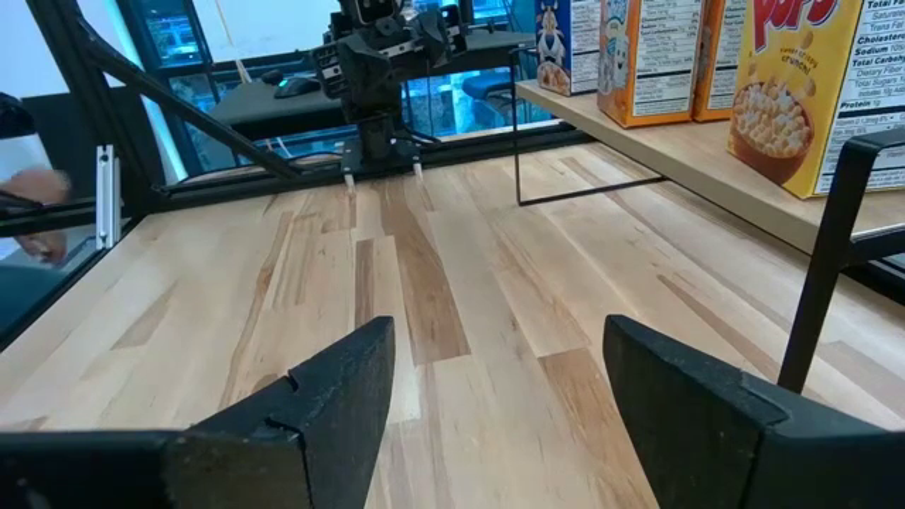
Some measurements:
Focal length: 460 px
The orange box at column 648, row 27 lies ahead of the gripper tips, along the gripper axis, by 198 mm.
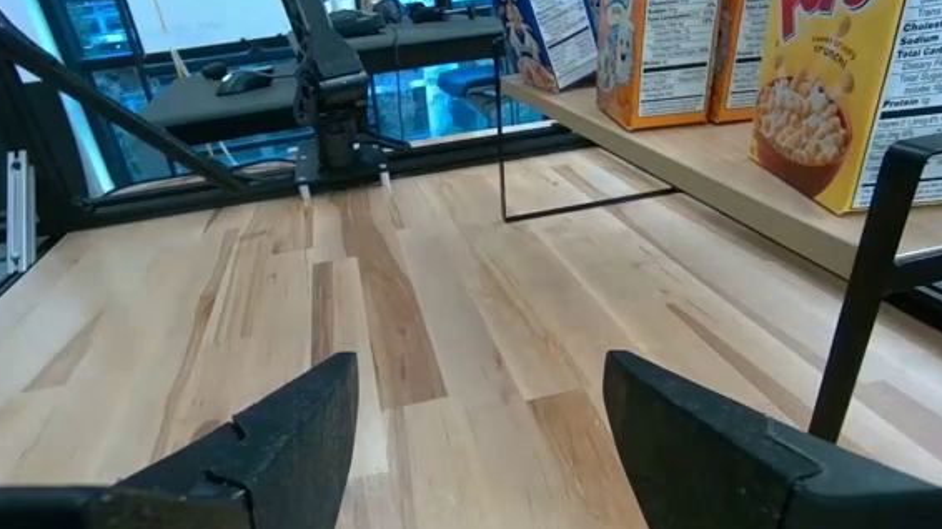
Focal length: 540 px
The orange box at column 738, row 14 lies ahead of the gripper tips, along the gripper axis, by 194 mm.
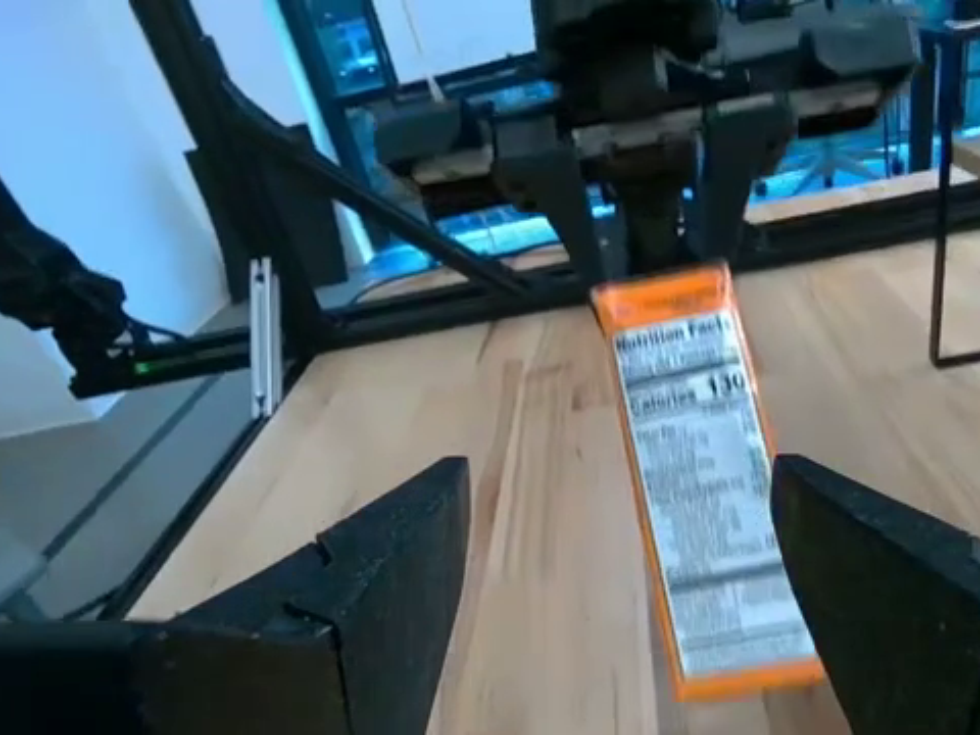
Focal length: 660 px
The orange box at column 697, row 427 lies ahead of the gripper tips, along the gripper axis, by 74 mm.
